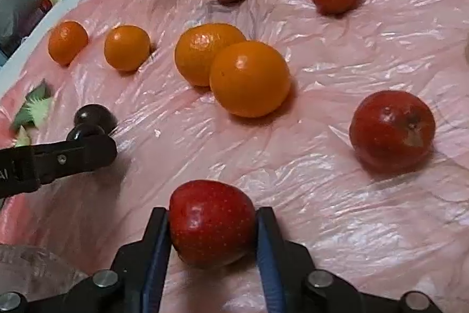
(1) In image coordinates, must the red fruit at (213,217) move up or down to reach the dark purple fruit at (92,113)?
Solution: Up
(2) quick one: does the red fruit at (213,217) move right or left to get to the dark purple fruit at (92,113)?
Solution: Left
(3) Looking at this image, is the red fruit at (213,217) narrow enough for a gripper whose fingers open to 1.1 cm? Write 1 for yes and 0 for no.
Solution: 0
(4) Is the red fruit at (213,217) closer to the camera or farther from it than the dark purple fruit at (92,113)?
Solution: Closer
